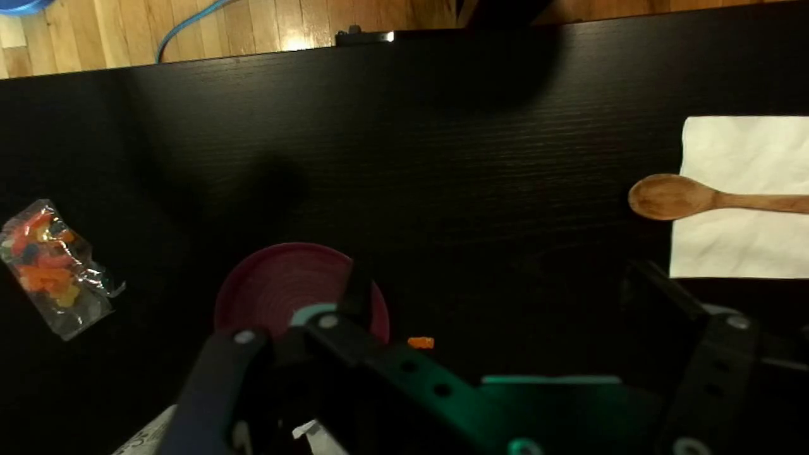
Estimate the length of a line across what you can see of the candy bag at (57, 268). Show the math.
Actual span ≈ 14.1 cm
Endpoints: (16, 215), (98, 320)
Span in pixels = √((98 - 16)² + (320 - 215)²) = 133 px
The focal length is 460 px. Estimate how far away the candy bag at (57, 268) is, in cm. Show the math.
Distance from the camera = focal length · actual span / span in pixels = 460 · 14.1 / 133 = 48.8 cm
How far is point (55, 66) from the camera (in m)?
1.471
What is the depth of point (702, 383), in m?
0.087
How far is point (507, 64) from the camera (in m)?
0.454
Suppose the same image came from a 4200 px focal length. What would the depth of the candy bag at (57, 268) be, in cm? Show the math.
Distance from the camera = focal length · actual span / span in pixels = 4200 · 14.1 / 133 = 445.3 cm
